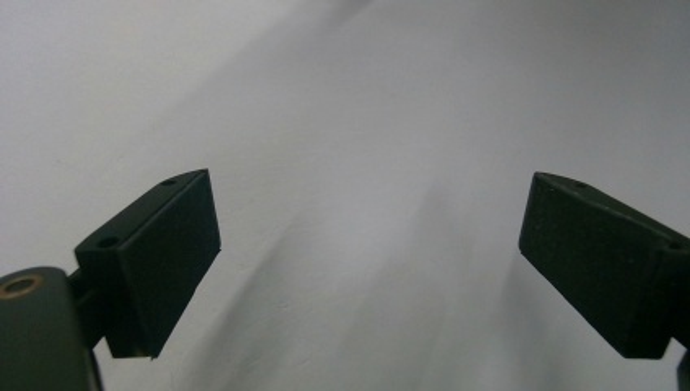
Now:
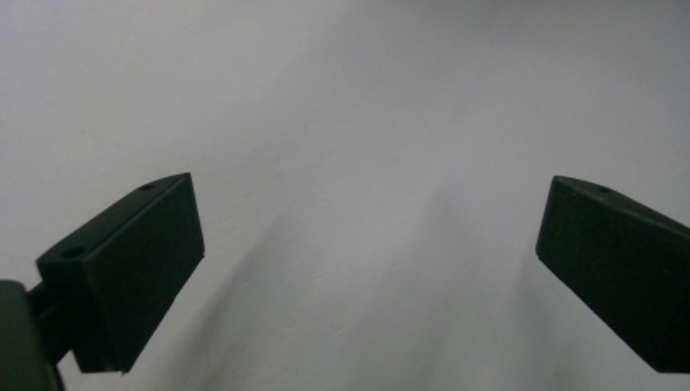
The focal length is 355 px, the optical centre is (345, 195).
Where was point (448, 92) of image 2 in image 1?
[428, 105]
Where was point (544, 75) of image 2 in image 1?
[528, 84]
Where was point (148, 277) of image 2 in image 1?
on the gripper
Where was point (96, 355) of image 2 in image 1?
on the gripper
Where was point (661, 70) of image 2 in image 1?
[651, 73]
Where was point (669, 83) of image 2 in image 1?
[660, 86]
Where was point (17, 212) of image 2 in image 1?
out of view
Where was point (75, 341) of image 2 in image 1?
on the gripper
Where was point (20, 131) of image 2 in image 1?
out of view
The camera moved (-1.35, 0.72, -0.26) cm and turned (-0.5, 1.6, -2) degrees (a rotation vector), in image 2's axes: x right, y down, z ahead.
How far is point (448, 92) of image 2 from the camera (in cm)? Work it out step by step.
Match in image 1: (428, 105)
Lens distortion: small
Without the rotation = (428, 105) rotated by (0.5, -1.6, 2) degrees = (421, 105)
Disparity in x = 421 − 448 = -27 px
Pixels from centre = 421 − 345 = 76 px
Depth = (focal length × move right − pixels from centre × move ahead) ÷ disparity = (355 × (-1.35) − 76 × (-0.26)) ÷ (-27) = (-479.25 − (-19.76)) ÷ (-27) = -459.49 ÷ (-27) = 17.0 cm
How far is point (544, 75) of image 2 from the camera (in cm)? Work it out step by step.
Match in image 1: (528, 84)
Lens distortion: small
Without the rotation = (528, 84) rotated by (0.5, -1.6, 2) degrees = (520, 88)
Disparity in x = 520 − 544 = -24 px
Pixels from centre = 520 − 345 = 175 px
Depth = (focal length × move right − pixels from centre × move ahead) ÷ disparity = (355 × (-1.35) − 175 × (-0.26)) ÷ (-24) = (-479.25 − (-45.5)) ÷ (-24) = -433.75 ÷ (-24) = 18.1 cm
